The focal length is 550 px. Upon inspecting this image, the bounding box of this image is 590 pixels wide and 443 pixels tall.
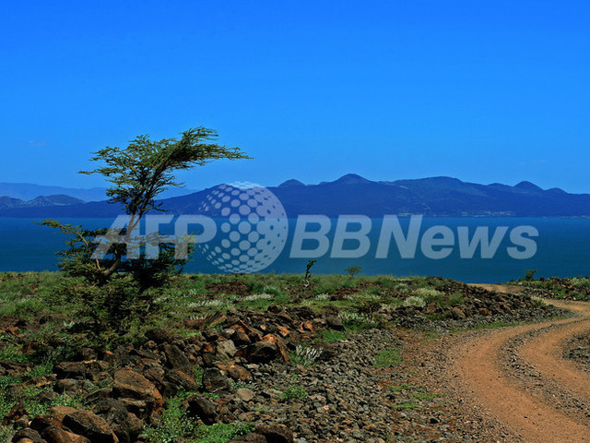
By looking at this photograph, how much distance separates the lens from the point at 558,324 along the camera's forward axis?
24327 mm

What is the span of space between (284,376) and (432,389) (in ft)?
12.4

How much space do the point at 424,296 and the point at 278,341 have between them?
15.9 meters

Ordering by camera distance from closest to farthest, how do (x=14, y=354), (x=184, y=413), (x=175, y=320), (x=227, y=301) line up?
1. (x=184, y=413)
2. (x=14, y=354)
3. (x=175, y=320)
4. (x=227, y=301)

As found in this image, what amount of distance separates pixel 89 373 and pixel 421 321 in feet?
50.5

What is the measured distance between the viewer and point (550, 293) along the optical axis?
37.9 metres

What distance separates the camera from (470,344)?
19530 mm

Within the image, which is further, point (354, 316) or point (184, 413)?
point (354, 316)

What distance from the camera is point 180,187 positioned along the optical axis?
613 inches

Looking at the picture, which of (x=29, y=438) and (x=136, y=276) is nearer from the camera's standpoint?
(x=29, y=438)

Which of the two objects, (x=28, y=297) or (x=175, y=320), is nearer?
(x=175, y=320)

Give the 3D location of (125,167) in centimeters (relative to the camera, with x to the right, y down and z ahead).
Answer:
(-458, -145, 1510)

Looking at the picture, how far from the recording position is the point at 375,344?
63.6 ft

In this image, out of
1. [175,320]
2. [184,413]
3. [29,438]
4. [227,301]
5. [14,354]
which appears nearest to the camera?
[29,438]

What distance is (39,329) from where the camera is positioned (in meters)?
19.5

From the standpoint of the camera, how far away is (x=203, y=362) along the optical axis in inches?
558

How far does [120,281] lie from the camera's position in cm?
1589

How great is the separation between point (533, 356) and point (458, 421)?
24.1 ft

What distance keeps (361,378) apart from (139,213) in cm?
762

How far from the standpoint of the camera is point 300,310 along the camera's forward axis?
73.9 feet

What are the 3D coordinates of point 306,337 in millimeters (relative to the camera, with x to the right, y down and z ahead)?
(410, 4021, 19002)

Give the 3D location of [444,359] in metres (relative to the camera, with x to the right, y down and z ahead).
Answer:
(4.75, 4.37, 17.21)

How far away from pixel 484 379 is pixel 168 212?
10.3 m
